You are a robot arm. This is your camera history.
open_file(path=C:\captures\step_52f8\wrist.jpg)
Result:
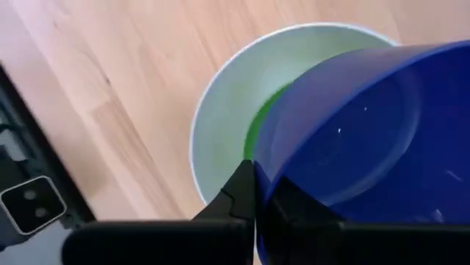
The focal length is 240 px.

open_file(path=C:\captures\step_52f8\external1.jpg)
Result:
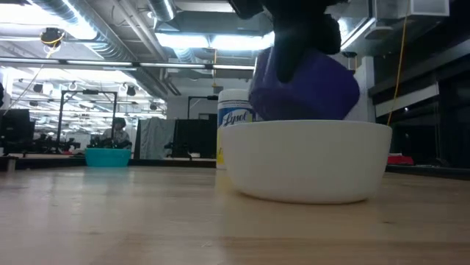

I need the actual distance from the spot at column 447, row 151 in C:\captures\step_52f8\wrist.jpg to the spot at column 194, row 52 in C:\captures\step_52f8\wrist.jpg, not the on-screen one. I get 0.183 m.
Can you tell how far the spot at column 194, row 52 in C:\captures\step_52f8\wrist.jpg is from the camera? Approximately 0.204 m.
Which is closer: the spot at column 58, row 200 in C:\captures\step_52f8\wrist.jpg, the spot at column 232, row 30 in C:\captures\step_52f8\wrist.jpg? Should be the spot at column 232, row 30 in C:\captures\step_52f8\wrist.jpg.
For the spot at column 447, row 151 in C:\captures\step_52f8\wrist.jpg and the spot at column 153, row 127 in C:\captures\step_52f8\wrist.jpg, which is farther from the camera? It would be the spot at column 153, row 127 in C:\captures\step_52f8\wrist.jpg.
